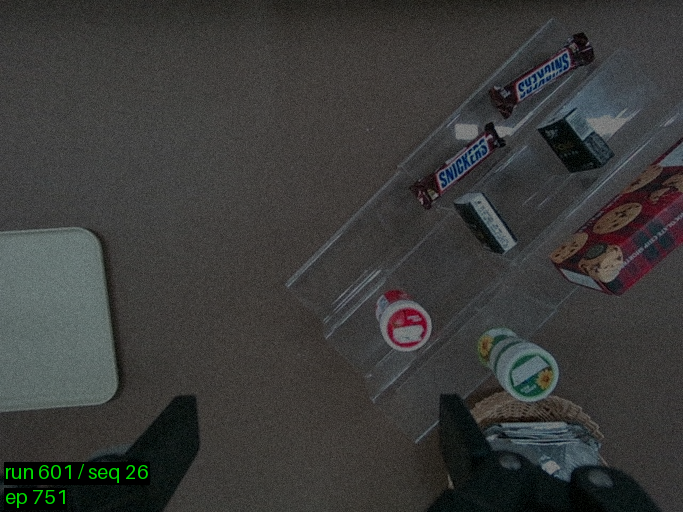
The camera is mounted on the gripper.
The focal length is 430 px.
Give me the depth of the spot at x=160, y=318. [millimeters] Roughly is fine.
~602 millimetres
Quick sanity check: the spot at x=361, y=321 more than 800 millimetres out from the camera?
No
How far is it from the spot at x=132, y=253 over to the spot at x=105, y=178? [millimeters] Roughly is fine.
~106 millimetres
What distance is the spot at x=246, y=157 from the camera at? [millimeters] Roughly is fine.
~580 millimetres
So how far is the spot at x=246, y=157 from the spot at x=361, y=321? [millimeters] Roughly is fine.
~276 millimetres
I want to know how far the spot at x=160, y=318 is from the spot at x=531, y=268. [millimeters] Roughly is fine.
~503 millimetres
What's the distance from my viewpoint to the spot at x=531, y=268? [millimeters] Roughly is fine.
~525 millimetres
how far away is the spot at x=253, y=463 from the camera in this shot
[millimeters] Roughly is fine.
~633 millimetres
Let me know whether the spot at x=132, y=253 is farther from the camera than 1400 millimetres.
No
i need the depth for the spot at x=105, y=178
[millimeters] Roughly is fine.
~576 millimetres
